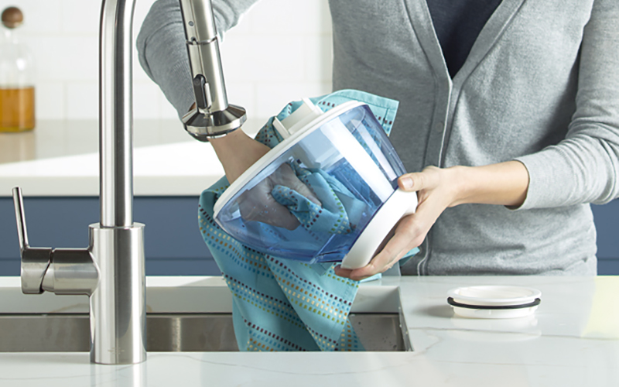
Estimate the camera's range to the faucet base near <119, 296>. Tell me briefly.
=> 1.07 m from the camera.
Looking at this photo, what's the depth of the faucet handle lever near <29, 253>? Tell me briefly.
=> Its depth is about 1.06 m.
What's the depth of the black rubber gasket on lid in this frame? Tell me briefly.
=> 1.24 m or so.
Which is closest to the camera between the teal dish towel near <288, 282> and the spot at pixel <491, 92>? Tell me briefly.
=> It looks like the teal dish towel near <288, 282> is nearer.
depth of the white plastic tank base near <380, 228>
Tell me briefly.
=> About 1.14 m from the camera.
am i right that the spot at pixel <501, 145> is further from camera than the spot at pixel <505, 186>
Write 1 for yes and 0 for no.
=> 1
